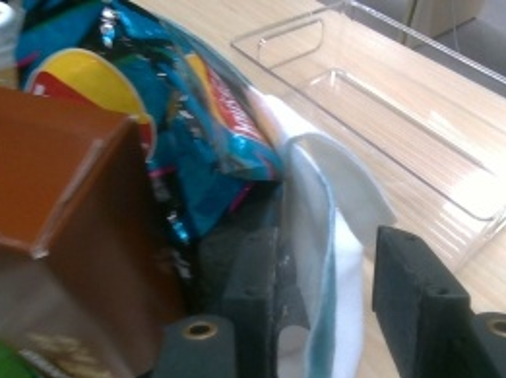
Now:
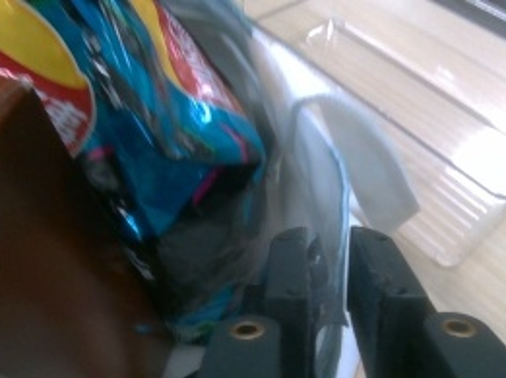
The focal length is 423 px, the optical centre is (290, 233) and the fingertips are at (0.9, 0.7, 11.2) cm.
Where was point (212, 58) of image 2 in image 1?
[242, 103]
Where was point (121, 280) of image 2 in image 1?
[162, 279]
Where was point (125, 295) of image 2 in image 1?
[158, 295]
